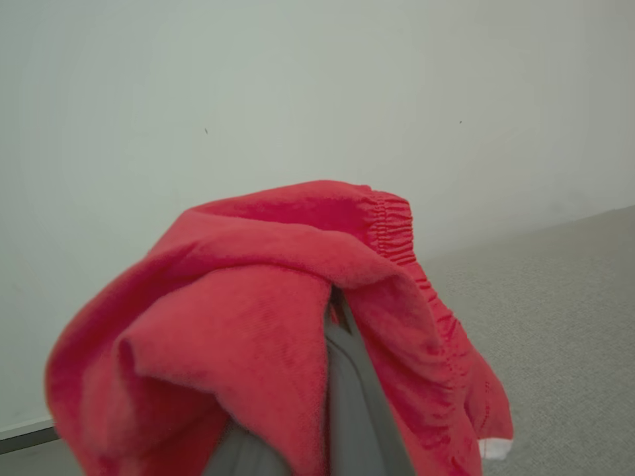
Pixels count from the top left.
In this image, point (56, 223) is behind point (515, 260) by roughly 144 millimeters.
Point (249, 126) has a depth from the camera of 634 millimeters.
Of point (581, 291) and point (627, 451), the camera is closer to point (627, 451).
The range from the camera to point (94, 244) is 612 millimeters.
